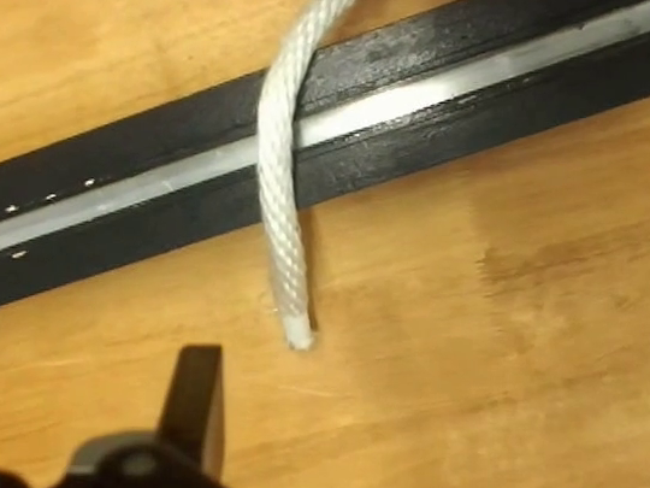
(1) How far is the point at (379,93) located from the point at (59,16)? I need it in inches. Format: JSON
Solution: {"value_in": 7.5}
(2) What is the distance between the camera and the point at (383,59)? I need it in inches. Format: JSON
Solution: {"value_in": 16.1}
(3) Along the viewing direction, how far away is the point at (59,16)? I need it in inches. Format: JSON
Solution: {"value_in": 19.0}
(4) Kindly provide the distance between the point at (383,59) and the point at (477,190). I need it in inches. Format: JSON
Solution: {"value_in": 3.8}
(5) The point at (379,93) vs the point at (429,430): is the first one farther from the camera? Format: JSON
Solution: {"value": false}
(6) distance the point at (429,430) and the point at (581,136)
I need it in inches. Format: JSON
Solution: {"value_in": 6.9}
